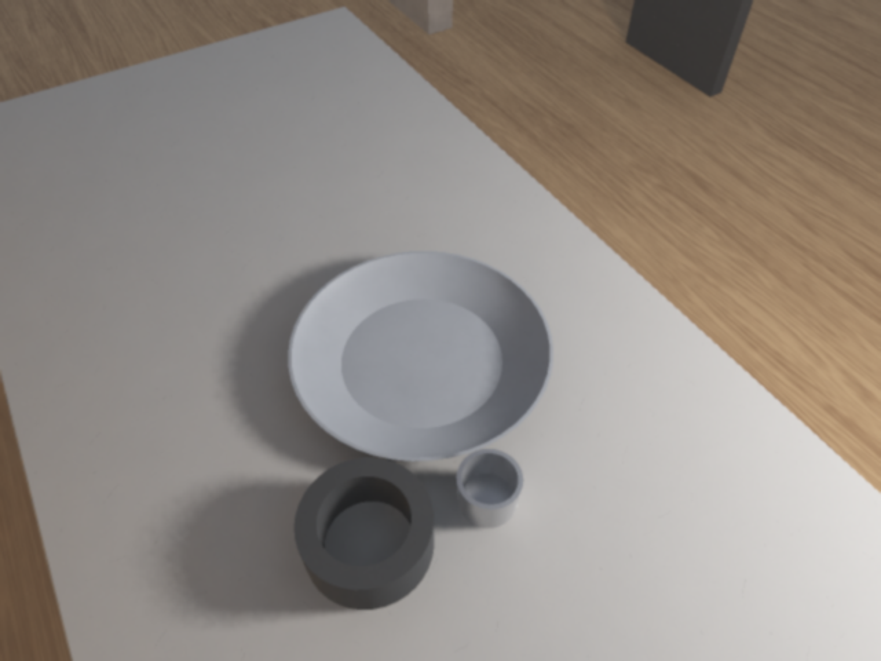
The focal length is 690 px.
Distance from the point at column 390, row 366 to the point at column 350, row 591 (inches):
9.6 inches
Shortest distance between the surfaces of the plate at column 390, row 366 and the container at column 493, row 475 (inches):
0.3 inches
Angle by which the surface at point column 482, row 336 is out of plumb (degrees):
90°
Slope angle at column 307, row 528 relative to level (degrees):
0°
